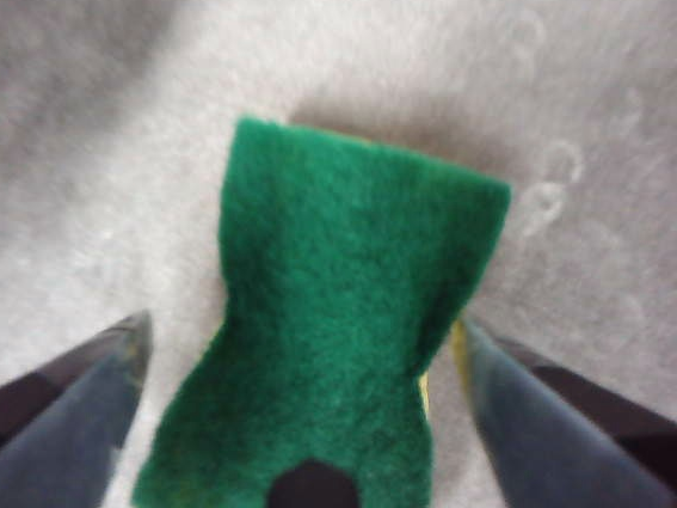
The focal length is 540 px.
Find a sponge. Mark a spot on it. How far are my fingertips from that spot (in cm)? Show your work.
Where the fingertips would meet: at (303, 323), depth ≈ 13.4 cm
Sponge: at (357, 244), depth ≈ 11.9 cm
Forward = object depth − fingertip depth = 11.9 − 13.4 = -1.5 cm
Right of the fingertips ≈ 1.2 cm
Down from the fingertips ≈ -2.0 cm
Straight-line distance = √(forward² + right² + down²) = √((-1.5)² + 1.2² + (-2.0)²) = 2.8 cm
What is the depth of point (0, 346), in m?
0.164
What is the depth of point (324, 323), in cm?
12.0
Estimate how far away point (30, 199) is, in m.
0.165
